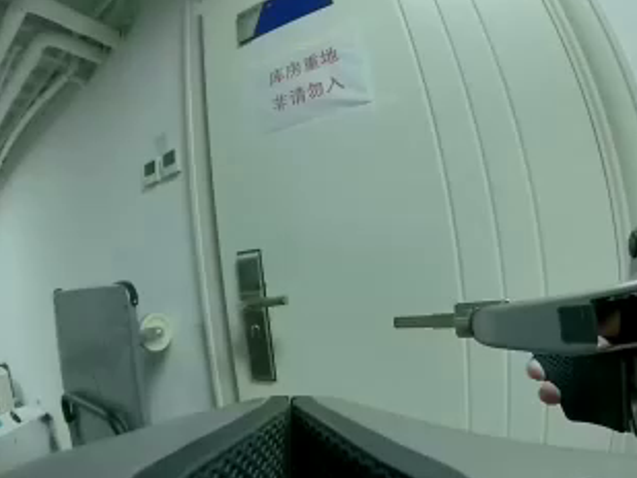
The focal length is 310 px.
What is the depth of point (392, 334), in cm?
61.0
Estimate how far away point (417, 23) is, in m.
0.572
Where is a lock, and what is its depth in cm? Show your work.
Pixel: (252, 316)
Edges: (254, 251), (274, 379)
Span in pixels = sqrt((274 - 254)**2 + (379 - 251)**2) = 130 px
Physical span ~ 32.2 cm
Depth = focal length * physical span / span in pixels = 310 * 32.2 / 130 = 76.8 cm
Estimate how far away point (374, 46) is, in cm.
62.1
